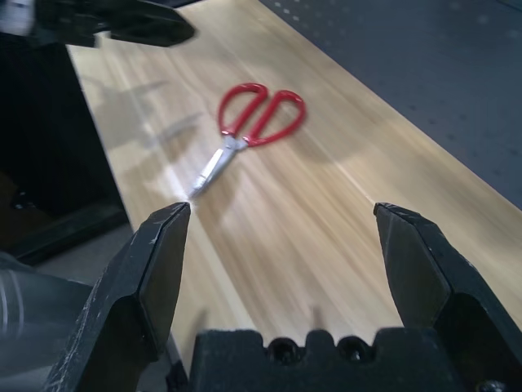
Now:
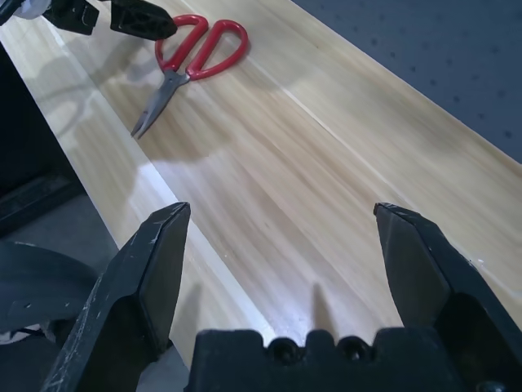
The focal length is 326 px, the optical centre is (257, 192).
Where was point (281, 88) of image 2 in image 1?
[334, 161]
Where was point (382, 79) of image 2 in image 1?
[439, 161]
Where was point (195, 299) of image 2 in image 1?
hidden
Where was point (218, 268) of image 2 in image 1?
hidden
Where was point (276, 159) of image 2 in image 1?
[325, 237]
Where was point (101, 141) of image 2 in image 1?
[160, 201]
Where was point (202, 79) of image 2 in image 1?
[259, 147]
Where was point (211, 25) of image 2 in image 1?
[271, 94]
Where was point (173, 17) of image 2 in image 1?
[236, 85]
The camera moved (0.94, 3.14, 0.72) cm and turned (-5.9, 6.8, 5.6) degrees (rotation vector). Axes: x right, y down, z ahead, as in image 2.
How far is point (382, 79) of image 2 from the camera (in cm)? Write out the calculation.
Same point in image 1: (439, 161)
Lens distortion: small
Corrected for the turn = (439, 161) rotated by (5.9, -6.8, -5.6) degrees = (389, 114)
Shift in y = 114 − 79 = 35 px
Pixels from centre = 114 − 192 = -78 px
Depth = (focal length × move down − pixels from centre × move ahead) ÷ shift = (326 × 3.14 − (-78) × 0.72) ÷ 35 = (1023.64 − (-56.16)) ÷ 35 = 1079.8 ÷ 35 = 30.9 cm
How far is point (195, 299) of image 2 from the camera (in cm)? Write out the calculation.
Same point in image 1: hidden, so can't triangulate
Depth by eye ≈ 20.8 cm
